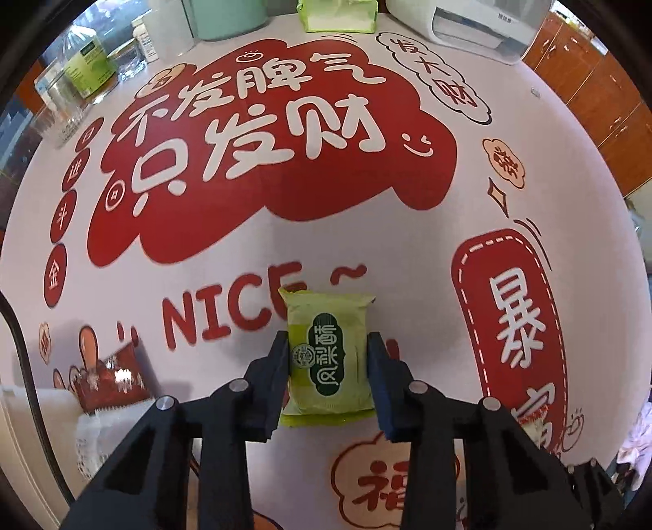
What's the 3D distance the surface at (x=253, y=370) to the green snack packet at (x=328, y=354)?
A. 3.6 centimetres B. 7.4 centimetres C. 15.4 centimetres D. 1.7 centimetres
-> A.
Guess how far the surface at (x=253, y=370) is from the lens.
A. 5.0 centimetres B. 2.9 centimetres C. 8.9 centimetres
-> C.
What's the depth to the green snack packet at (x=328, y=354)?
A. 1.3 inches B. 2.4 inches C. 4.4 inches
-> C.
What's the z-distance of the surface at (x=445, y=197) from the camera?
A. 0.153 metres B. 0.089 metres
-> A.
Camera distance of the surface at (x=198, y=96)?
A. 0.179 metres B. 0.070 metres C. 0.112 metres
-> A.
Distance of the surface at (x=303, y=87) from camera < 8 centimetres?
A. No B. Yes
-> A.
